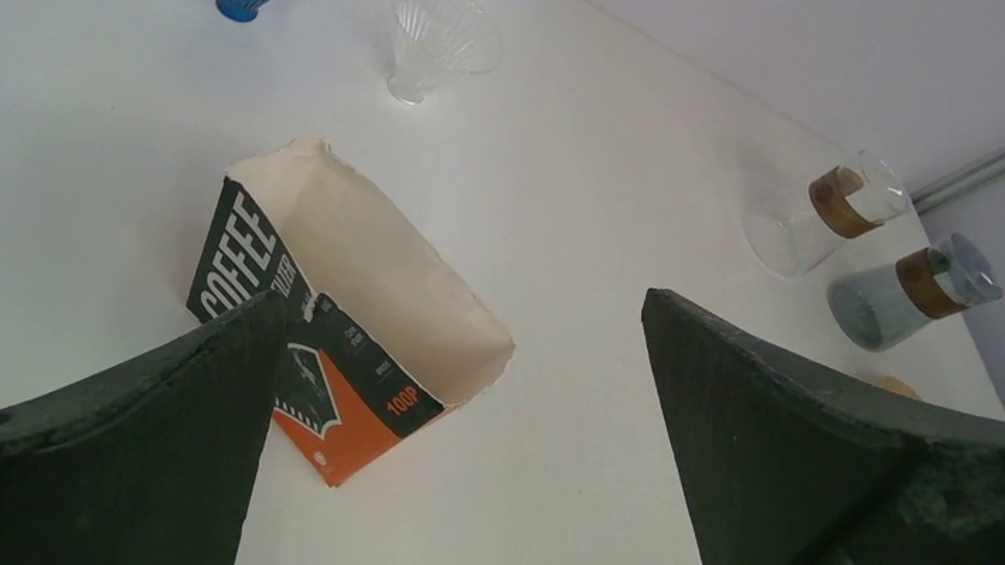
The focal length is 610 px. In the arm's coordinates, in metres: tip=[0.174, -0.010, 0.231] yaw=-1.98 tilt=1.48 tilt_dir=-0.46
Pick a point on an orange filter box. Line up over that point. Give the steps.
Orange filter box: pixel (346, 394)
Going straight down, the gripper lands at: (266, 476)
Gap right in the picture ≈ 0.014 m
Gap up in the picture ≈ 0.023 m
Picture right, in the arm's axes = (cos(yaw), sin(yaw)) = (cos(-1.98), sin(-1.98)) = (-0.398, -0.917)
Picture up, in the arm's axes = (-sin(yaw), cos(yaw)) = (0.917, -0.398)
Move = gap right · picture right + gap up · picture up = 0.014 · (-0.398, -0.917) + 0.023 · (0.917, -0.398) = (0.016, -0.022) m
Goal = tip + move = (0.174, -0.010) + (0.016, -0.022) = (0.190, -0.032) m
Distance to move = √(0.016² + (-0.022)²) = 0.027 m
Lined up before moving (within 0.02 m)? 0.027 ≥ 0.02, so no
